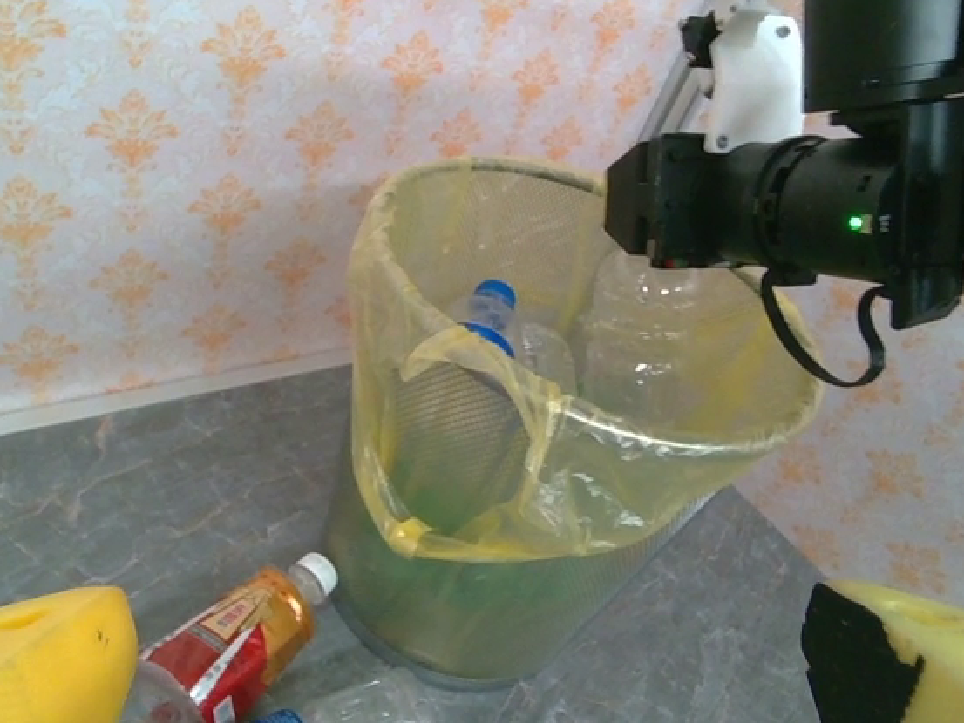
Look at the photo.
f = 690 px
do i go right to grab the bottle @ [647, 304]?
A) No B) Yes
=> B)
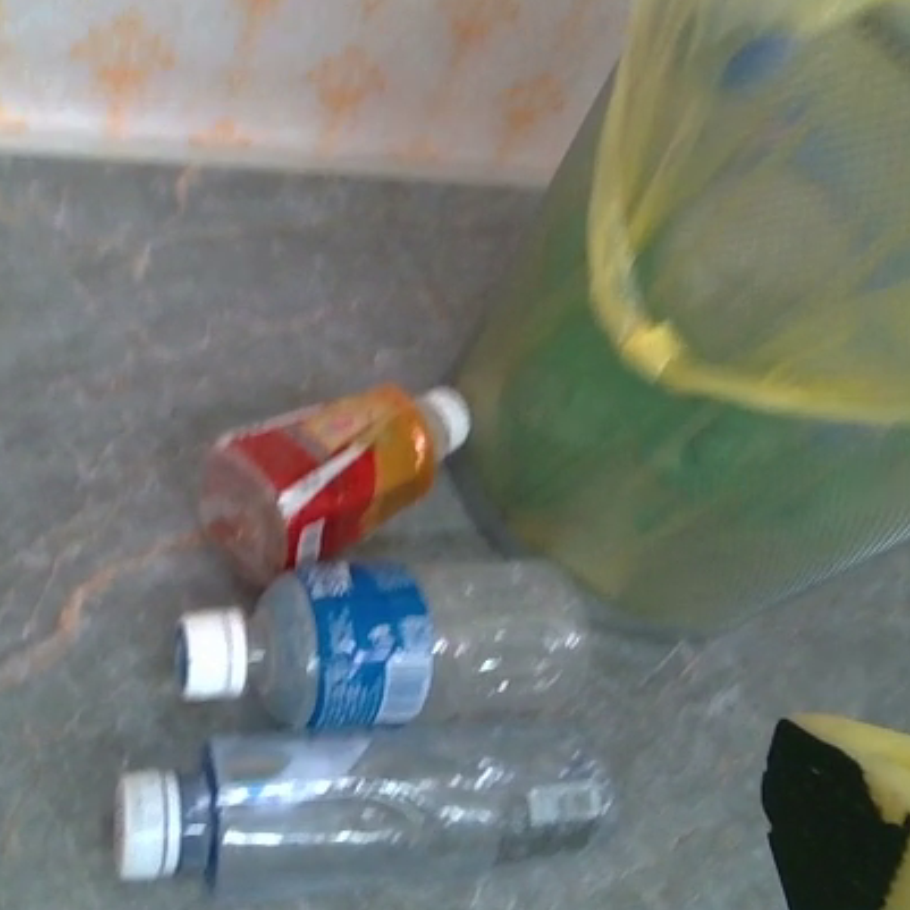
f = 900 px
do i go right to grab the blue-labelled bottle @ [389, 645]?
A) No B) Yes
=> B)
